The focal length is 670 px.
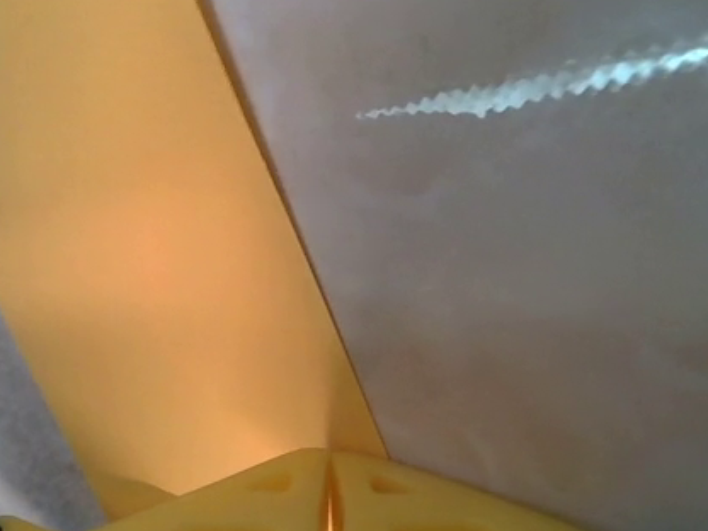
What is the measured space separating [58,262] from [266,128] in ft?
0.217

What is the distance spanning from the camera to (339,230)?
7.5 centimetres

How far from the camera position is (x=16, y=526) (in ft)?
0.463

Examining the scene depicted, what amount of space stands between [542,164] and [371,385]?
0.036 m

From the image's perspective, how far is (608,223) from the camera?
5.6 cm

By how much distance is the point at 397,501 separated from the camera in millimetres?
75

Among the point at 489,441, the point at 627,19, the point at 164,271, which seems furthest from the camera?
the point at 164,271

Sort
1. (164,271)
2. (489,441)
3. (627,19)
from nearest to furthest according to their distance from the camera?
(627,19) < (489,441) < (164,271)

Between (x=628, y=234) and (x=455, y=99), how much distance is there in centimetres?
1.9

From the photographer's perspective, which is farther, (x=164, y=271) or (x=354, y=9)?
(x=164, y=271)

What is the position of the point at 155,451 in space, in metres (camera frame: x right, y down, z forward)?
(-0.037, 0.035, 0.126)

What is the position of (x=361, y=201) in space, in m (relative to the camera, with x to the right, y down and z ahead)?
(0.001, -0.007, 0.072)

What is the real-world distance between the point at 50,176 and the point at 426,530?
0.278ft

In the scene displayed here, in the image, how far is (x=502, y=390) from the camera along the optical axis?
0.229 feet

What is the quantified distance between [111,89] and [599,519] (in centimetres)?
8.1

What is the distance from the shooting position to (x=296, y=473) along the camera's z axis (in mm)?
82

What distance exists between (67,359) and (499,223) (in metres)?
0.106

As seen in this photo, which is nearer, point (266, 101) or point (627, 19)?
point (627, 19)

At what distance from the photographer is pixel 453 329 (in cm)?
7.1

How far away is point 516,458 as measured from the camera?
72 millimetres

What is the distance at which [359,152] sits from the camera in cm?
7.0

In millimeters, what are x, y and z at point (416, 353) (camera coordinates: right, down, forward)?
(7, 10, 75)

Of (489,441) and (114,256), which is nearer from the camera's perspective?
(489,441)
